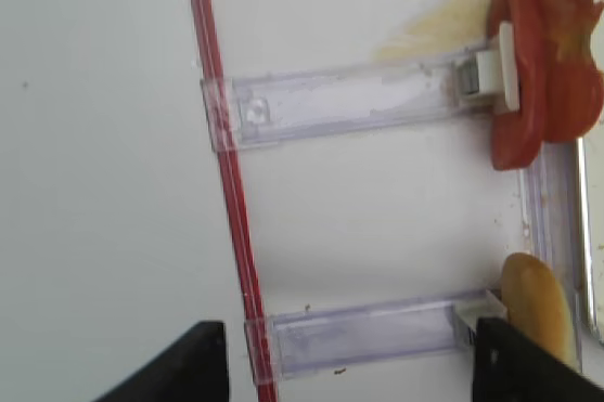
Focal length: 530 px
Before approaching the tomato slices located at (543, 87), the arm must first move 4 inches right and 2 inches up.
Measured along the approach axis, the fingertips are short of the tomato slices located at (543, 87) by 6 inches.
